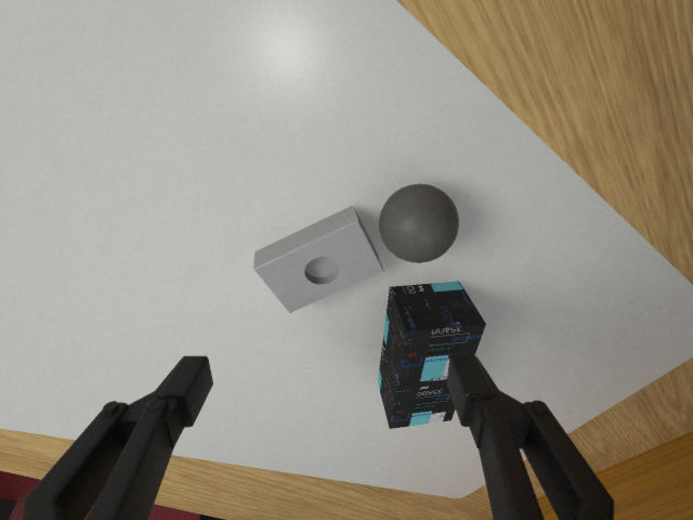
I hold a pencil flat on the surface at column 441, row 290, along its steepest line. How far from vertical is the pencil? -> 0°
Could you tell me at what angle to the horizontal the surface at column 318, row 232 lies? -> 89°
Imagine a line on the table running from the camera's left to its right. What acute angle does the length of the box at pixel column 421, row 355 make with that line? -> 89°
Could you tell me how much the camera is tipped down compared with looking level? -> 52°
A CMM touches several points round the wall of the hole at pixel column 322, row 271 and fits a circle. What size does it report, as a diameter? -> 19 millimetres
